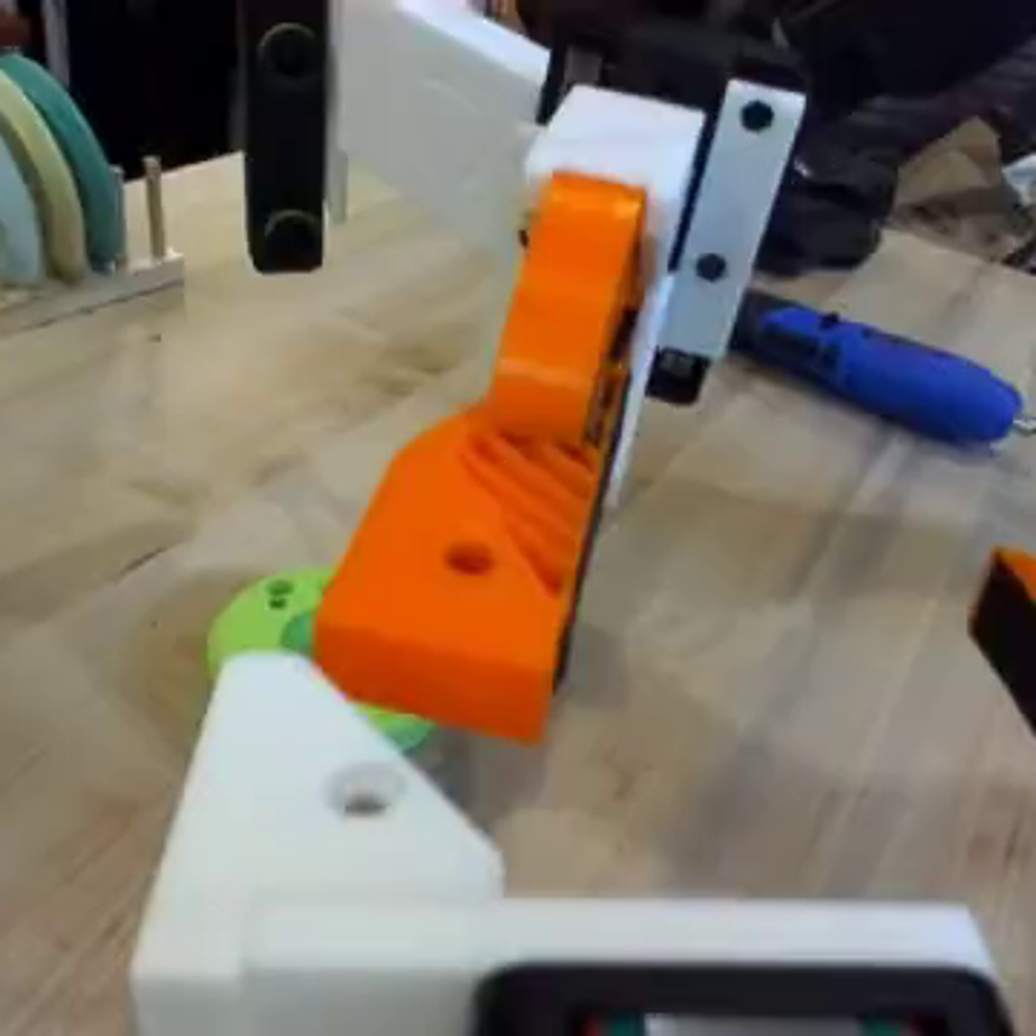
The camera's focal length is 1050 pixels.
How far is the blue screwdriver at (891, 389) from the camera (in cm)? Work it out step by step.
Physical size ≈ 4.6 cm
Endpoints: (882, 417), (908, 341)
Size in pixels = √((908 - 882)² + (417 - 341)²) = 80 px
Distance from the camera = focal length × physical size / size in pixels = 1050 × 4.6 / 80 = 60.4 cm
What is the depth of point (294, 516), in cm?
46.3
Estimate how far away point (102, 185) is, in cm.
55.4
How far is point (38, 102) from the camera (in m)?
0.528
